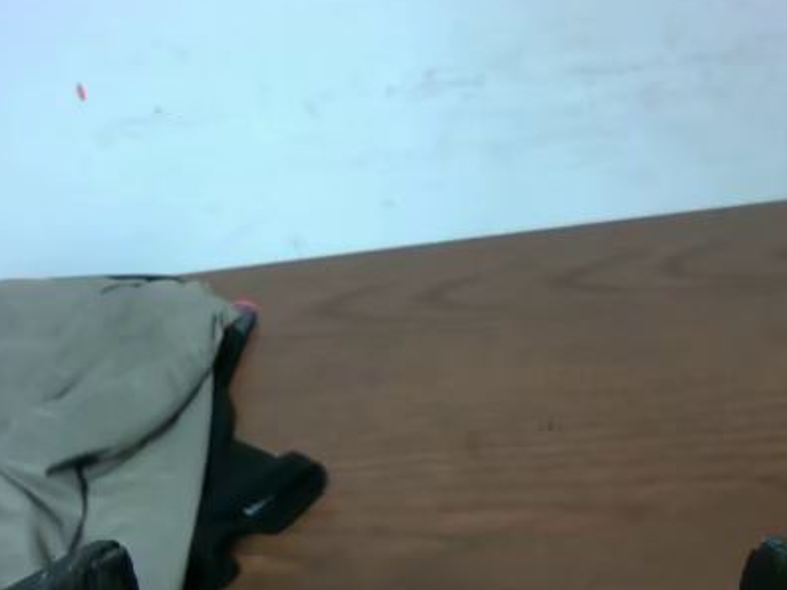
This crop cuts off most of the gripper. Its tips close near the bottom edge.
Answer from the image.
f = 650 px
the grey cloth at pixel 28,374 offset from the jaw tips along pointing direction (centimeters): 26.4
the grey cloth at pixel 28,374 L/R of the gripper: left
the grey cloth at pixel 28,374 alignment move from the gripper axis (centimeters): left: 24.7 and down: 11.2
